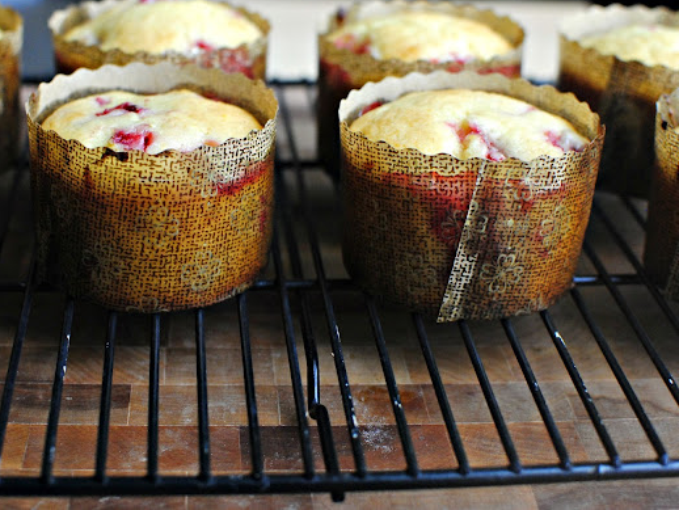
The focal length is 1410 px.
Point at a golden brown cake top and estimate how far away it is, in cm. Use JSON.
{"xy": [468, 126], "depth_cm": 41.1}
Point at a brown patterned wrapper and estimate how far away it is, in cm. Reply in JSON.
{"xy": [465, 211], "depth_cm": 38.5}
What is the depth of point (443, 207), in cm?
38.6
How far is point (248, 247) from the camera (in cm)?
40.4
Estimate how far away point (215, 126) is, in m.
0.409
